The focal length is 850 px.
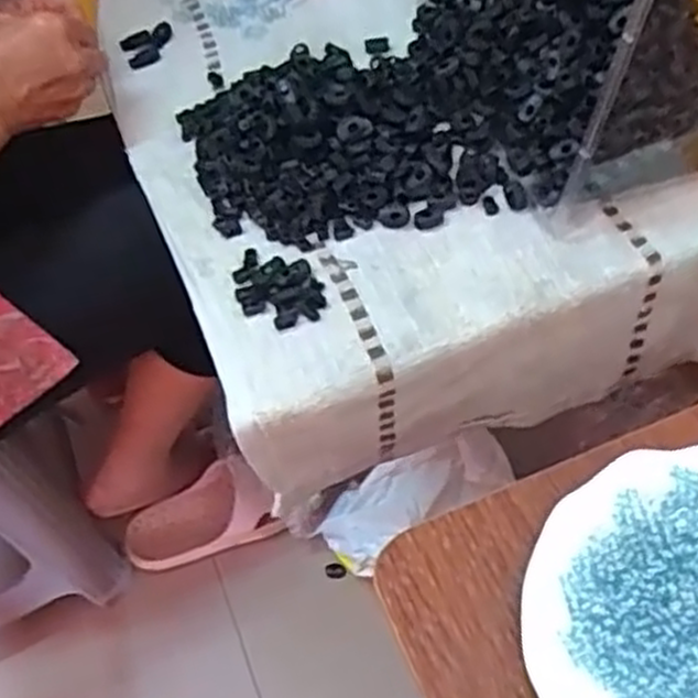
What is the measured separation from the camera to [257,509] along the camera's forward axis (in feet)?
3.194

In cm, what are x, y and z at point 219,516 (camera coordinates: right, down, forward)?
(-14.6, 19.4, 98.4)

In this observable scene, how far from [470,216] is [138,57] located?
0.337 m

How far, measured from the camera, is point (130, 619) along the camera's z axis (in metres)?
0.959

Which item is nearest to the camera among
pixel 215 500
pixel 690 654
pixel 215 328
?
pixel 690 654

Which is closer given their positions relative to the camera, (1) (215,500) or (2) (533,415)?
(2) (533,415)

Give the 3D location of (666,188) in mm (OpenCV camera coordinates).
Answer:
(227, -114, 593)

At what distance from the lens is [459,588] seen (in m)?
0.412

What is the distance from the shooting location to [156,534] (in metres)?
0.989

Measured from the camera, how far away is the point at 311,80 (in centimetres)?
65.1

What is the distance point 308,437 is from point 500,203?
21.6 centimetres

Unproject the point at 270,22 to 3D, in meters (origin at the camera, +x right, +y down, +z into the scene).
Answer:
(-0.068, -0.292, 0.774)

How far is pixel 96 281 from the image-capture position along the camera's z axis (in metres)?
0.727

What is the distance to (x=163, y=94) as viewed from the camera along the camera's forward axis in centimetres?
72.6

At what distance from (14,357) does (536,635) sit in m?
0.468

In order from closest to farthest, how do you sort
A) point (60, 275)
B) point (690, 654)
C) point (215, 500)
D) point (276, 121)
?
point (690, 654), point (276, 121), point (60, 275), point (215, 500)

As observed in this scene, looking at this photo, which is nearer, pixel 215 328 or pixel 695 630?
pixel 695 630

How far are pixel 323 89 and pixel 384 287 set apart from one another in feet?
0.577

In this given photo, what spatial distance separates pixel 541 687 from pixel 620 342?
0.316m

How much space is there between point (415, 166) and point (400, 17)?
0.636 ft

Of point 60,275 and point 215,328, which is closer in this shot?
point 215,328

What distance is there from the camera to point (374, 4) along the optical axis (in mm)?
762

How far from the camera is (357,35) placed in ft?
2.420
